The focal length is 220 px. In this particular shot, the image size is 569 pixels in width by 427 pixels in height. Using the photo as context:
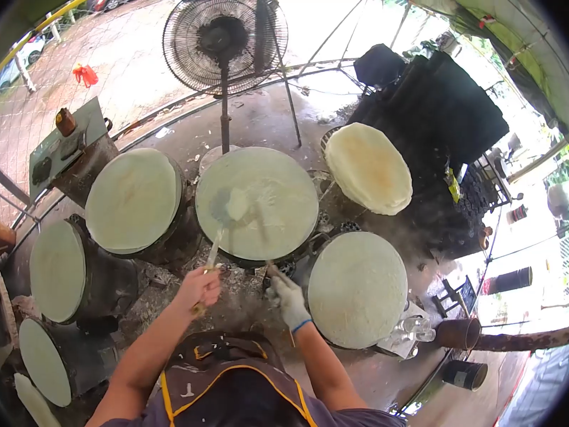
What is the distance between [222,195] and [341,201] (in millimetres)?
580

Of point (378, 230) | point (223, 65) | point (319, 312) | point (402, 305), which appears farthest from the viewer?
point (378, 230)

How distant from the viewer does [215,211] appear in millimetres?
562

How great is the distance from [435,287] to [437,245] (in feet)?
1.55

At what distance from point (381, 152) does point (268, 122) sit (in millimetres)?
1402

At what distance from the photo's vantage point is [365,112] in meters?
1.49

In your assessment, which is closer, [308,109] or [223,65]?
[223,65]

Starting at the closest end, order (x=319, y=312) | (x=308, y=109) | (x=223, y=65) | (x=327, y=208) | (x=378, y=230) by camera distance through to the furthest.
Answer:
(x=319, y=312), (x=223, y=65), (x=327, y=208), (x=378, y=230), (x=308, y=109)

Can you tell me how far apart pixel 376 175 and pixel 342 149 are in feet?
0.52

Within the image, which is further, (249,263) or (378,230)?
(378,230)

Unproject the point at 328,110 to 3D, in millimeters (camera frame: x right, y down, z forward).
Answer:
(489, -1121, 2172)

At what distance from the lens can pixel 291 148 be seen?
1.82 metres

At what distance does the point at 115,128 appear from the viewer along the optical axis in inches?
64.24

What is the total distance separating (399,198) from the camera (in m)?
0.77

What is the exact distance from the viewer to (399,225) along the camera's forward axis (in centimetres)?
167.8

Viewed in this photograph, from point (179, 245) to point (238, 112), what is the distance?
1.54 meters

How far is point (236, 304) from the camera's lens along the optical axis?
50.33 inches

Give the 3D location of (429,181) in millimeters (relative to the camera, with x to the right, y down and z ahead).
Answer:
(1091, -244, 1367)

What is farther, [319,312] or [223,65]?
[223,65]

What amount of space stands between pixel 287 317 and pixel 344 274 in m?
0.25

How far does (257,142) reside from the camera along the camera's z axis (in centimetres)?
184.3

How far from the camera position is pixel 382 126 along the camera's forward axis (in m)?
1.41

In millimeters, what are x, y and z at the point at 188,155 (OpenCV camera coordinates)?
(-770, -468, 1596)
